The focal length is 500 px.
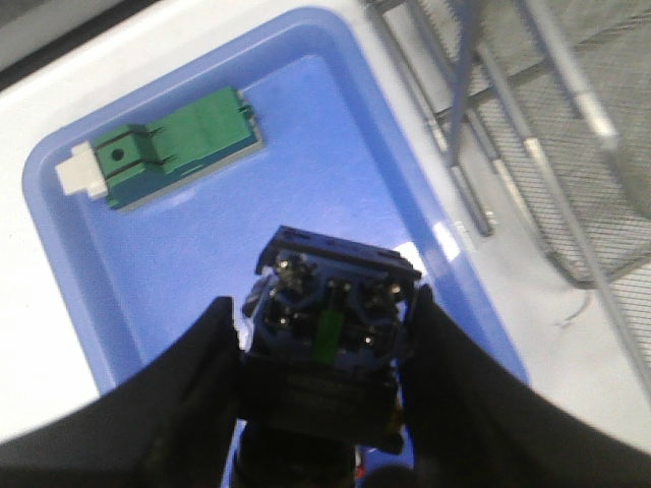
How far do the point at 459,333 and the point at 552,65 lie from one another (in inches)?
4.86

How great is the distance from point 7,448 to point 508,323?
0.33 meters

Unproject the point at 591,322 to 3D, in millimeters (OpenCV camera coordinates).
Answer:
(181, 69, 343)

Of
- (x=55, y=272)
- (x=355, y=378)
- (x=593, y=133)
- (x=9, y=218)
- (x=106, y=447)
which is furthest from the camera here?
(x=9, y=218)

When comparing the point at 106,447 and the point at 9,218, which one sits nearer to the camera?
the point at 106,447

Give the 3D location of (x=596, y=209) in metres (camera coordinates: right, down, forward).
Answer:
(0.187, -0.008, 0.349)

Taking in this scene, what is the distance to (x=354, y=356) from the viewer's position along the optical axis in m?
0.11

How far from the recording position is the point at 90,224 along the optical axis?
380 mm

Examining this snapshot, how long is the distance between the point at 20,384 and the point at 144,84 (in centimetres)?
23.9

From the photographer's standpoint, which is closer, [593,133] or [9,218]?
[593,133]

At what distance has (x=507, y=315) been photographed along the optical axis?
1.142 feet

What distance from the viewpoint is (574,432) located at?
0.07m

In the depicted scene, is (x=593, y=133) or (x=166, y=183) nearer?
(x=593, y=133)

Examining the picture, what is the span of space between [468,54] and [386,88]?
0.16 meters

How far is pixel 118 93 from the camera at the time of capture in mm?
393

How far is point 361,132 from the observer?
14.44 inches

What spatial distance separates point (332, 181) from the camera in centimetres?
36.9

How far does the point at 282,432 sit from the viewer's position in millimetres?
115

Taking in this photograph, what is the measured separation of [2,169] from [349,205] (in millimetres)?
272

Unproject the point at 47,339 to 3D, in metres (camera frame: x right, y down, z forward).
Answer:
(-0.207, 0.087, 0.374)

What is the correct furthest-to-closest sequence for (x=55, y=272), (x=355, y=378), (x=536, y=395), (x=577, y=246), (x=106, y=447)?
1. (x=55, y=272)
2. (x=577, y=246)
3. (x=355, y=378)
4. (x=536, y=395)
5. (x=106, y=447)

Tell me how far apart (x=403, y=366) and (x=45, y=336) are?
345 millimetres

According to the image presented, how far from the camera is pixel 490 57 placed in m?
0.23
